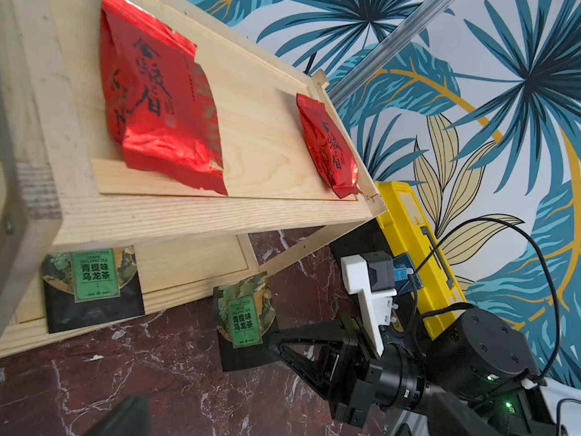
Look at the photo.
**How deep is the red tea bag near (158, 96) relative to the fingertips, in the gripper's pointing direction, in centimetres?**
9 centimeters.

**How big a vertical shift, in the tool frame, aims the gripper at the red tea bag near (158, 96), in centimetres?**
8 centimeters up.

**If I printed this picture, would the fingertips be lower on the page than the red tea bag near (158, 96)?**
Yes.

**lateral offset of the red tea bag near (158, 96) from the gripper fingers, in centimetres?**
6 centimeters left.

